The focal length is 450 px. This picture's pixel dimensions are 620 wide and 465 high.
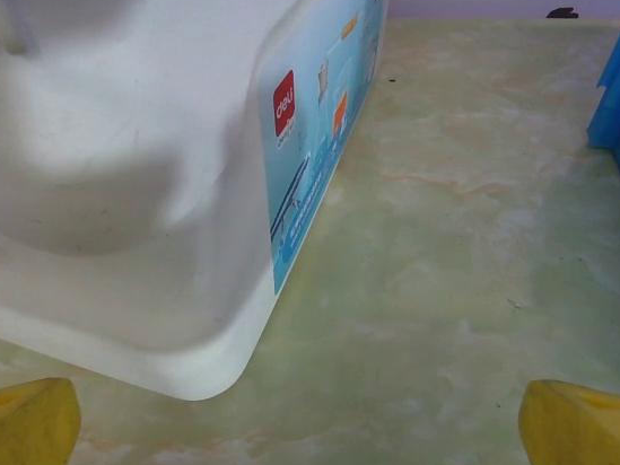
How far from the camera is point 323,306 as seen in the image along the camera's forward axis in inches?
7.73

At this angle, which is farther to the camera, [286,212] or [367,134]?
[367,134]

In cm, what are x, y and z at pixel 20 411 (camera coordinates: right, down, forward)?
(-5.0, 3.1, 7.4)

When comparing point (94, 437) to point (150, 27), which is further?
point (94, 437)

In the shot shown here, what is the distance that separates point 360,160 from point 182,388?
6.47 inches

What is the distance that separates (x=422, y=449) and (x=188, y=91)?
140 mm

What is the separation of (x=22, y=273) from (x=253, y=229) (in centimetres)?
6.4

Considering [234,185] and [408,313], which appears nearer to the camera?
[234,185]

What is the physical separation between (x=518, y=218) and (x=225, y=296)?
16.4cm

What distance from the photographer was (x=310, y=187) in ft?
0.620

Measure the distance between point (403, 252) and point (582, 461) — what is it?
142mm

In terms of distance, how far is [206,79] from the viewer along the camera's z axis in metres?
0.083

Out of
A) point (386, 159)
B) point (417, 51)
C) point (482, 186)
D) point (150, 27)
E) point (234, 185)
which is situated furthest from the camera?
point (417, 51)

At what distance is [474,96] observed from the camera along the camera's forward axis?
11.92 inches

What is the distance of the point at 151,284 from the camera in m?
0.104

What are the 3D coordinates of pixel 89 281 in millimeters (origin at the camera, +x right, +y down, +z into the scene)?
(-53, 12, 104)

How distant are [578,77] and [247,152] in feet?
0.969

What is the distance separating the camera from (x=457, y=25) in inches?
14.89

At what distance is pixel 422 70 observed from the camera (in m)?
0.330

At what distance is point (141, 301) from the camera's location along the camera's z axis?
109 mm

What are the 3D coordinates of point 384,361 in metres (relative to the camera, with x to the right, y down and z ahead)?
(0.029, 0.051, 0.177)

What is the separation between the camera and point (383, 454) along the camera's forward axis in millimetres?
154

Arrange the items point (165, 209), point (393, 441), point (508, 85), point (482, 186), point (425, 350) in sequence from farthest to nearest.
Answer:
point (508, 85) → point (482, 186) → point (425, 350) → point (393, 441) → point (165, 209)
